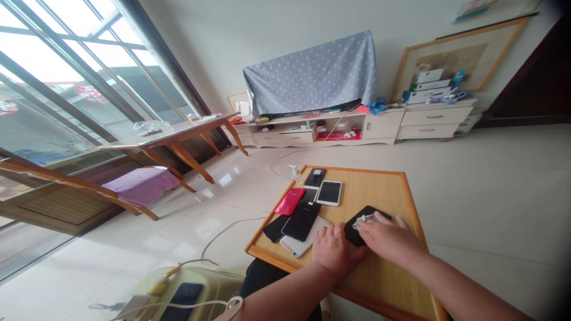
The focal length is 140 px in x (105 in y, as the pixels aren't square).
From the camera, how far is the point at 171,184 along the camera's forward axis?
137.2 cm

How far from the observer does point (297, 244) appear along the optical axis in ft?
1.30

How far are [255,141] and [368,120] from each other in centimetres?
155.6

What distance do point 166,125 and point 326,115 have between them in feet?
6.26

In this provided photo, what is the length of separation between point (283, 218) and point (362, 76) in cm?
175.7

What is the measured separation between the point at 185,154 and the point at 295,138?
4.115ft

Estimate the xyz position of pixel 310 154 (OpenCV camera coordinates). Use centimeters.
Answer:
(30.2, -17.3, 179.9)

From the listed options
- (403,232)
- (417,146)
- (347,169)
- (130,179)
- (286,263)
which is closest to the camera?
(403,232)

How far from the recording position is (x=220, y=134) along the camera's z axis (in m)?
2.61

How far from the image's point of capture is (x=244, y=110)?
4596 millimetres

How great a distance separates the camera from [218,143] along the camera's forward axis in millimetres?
2699

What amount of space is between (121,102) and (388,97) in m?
2.98

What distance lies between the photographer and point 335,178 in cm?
63.0

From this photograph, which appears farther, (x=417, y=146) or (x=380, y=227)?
(x=417, y=146)

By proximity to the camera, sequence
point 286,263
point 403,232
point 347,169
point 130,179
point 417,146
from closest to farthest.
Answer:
1. point 403,232
2. point 286,263
3. point 347,169
4. point 130,179
5. point 417,146

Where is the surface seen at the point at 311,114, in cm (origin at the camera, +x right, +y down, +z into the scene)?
(31.8, -84.1, 180.0)

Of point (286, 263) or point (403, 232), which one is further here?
point (286, 263)

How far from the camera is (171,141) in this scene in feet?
3.95

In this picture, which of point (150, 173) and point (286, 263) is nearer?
point (286, 263)

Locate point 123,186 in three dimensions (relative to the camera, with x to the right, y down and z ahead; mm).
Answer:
(-1399, 252, 1226)

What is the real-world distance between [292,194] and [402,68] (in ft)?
6.45

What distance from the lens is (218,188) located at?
5.707 ft

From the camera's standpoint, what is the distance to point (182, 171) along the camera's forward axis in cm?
229.4
